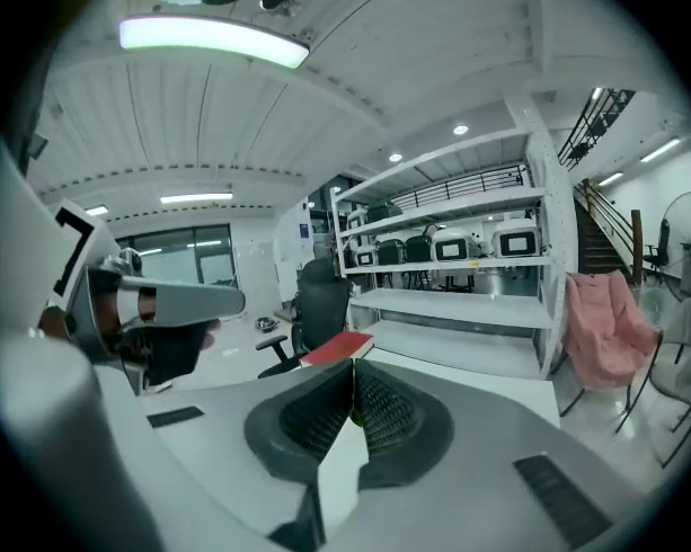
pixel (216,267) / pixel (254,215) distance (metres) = 1.71
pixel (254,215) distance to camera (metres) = 4.27
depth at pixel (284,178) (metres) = 2.82
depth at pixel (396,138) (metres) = 1.84
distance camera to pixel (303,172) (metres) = 2.94
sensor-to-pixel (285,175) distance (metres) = 2.83
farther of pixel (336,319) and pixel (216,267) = pixel (216,267)
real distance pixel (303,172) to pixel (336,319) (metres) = 3.05
